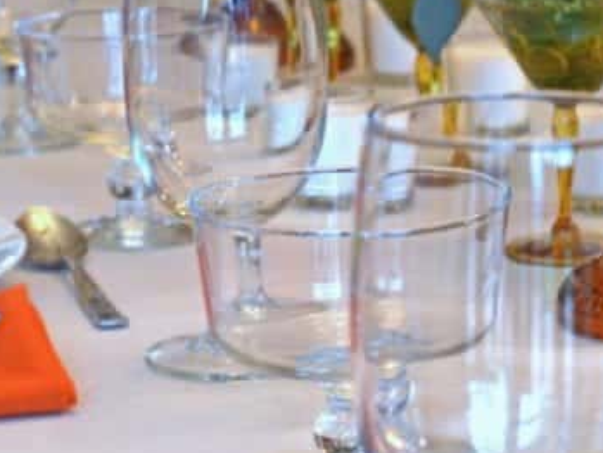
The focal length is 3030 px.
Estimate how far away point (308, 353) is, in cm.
106.0
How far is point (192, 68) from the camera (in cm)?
125.2
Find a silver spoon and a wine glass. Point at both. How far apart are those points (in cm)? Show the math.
Silver spoon: at (68, 255), depth ≈ 137.5 cm
Wine glass: at (227, 82), depth ≈ 126.1 cm
Offset across the image ≈ 11.1 cm
Depth offset = 137.5 − 126.1 = 11.4 cm
Total distance = √(offset across the image² + depth offset²) = √(11.1² + 11.4²) = 15.9 cm
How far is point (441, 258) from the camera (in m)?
0.930
